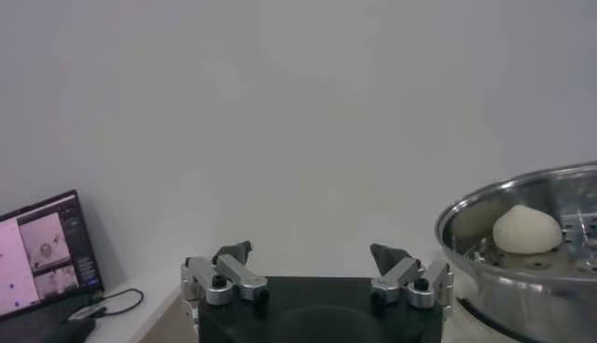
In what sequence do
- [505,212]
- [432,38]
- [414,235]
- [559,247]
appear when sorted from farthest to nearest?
[414,235], [432,38], [505,212], [559,247]

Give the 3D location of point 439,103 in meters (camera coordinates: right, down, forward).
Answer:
(0.293, -0.144, 0.641)

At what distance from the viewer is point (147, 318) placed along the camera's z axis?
19.45 inches

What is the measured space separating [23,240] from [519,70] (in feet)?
3.907

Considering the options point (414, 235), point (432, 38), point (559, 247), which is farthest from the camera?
point (414, 235)

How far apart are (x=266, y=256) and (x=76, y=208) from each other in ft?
1.551

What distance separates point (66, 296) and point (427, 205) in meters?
0.879

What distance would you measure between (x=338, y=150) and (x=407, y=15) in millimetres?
309

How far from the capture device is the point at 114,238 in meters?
0.757

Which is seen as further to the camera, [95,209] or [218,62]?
[95,209]

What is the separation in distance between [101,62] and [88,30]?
7.8 centimetres

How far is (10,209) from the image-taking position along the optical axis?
779mm

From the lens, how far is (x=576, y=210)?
1.354ft

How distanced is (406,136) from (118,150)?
0.673m

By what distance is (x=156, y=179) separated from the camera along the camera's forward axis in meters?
0.733

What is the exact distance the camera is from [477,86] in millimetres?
627

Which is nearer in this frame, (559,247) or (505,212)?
(559,247)

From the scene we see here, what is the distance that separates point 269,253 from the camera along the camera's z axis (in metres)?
0.726

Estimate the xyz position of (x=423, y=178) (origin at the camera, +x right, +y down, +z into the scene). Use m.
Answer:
(0.270, 0.013, 0.667)

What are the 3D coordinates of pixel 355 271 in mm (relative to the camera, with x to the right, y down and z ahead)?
(129, 229, 710)

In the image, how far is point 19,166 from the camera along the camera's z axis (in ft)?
2.507

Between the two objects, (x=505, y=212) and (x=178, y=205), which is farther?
(x=178, y=205)

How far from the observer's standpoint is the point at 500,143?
0.637 m
